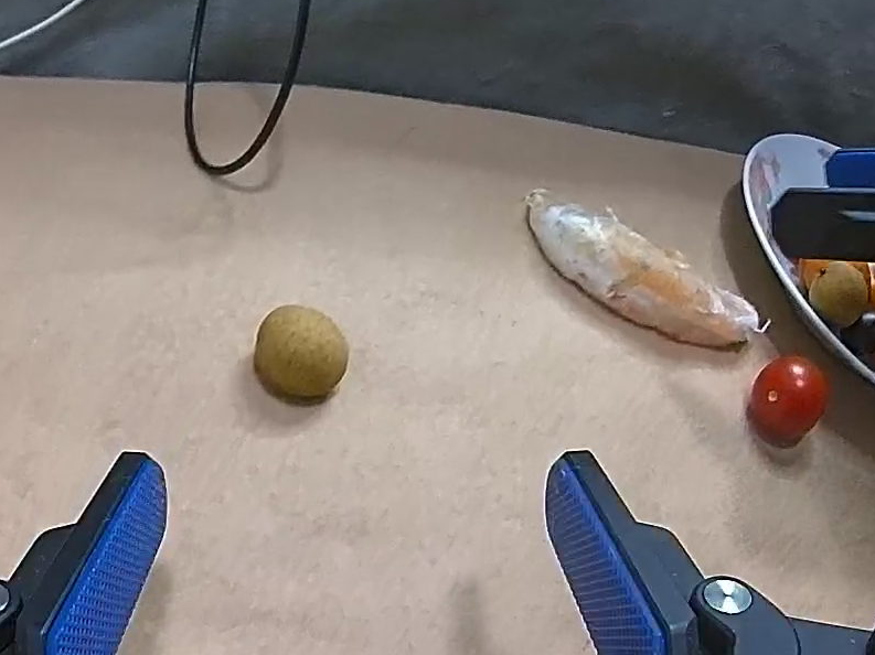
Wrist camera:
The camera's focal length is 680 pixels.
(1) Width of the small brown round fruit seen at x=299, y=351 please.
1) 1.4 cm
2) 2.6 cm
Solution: 2
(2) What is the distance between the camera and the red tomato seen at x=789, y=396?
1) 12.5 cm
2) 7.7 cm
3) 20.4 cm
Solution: 3
